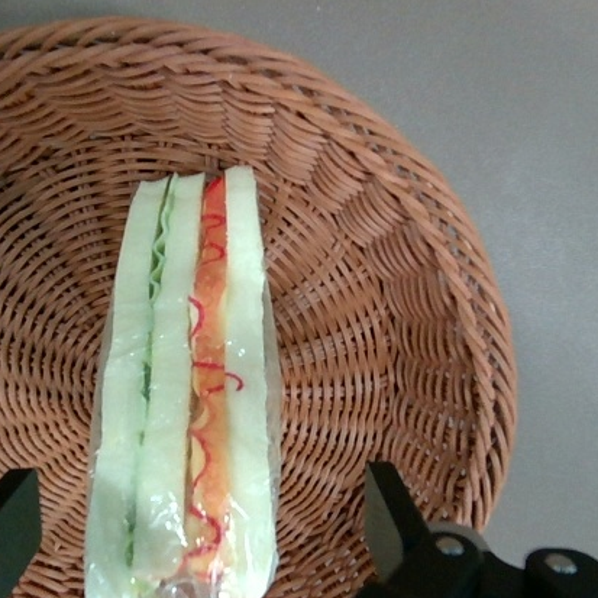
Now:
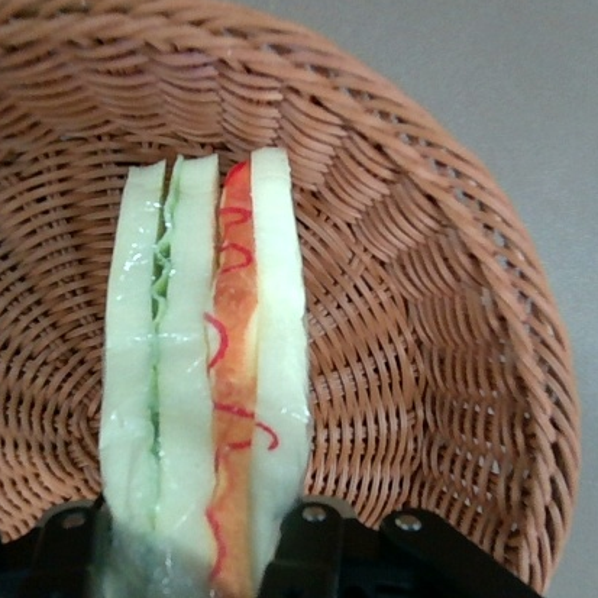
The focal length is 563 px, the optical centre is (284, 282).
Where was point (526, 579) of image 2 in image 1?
[469, 516]
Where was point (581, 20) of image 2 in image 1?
[539, 41]
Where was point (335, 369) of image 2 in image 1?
[318, 337]
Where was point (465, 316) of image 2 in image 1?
[426, 294]
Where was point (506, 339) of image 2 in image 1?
[456, 314]
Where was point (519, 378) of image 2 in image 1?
[466, 347]
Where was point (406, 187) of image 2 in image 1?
[375, 186]
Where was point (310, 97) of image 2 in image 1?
[296, 112]
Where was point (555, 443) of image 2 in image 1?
[495, 401]
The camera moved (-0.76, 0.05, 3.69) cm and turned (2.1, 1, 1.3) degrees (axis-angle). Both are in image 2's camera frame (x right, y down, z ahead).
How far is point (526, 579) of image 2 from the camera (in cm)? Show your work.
Same point in image 1: (469, 516)
Lens distortion: small
With the camera's turn undone = (469, 516) rotated by (-2.1, -1, -1.3) degrees = (467, 535)
Shift in x = 467 - 526 = -59 px
Pixels from centre = 467 - 284 = 183 px
Depth = (focal length * move right - pixels from centre * move ahead) / shift = (563 * (-0.76) - 183 * 3.69) / (-59) = (-427.88 - 675.27) / (-59) = -1103.15 / (-59) = 18.7 cm
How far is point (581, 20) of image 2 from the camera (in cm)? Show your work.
Same point in image 1: (539, 41)
Lens distortion: small
With the camera's turn undone = (539, 41) rotated by (-2.1, -1, -1.3) degrees = (518, 61)
Shift in x = 518 - 581 = -63 px
Pixels from centre = 518 - 284 = 234 px
Depth = (focal length * move right - pixels from centre * move ahead) / shift = (563 * (-0.76) - 234 * 3.69) / (-63) = (-427.88 - 863.46) / (-63) = -1291.34 / (-63) = 20.5 cm
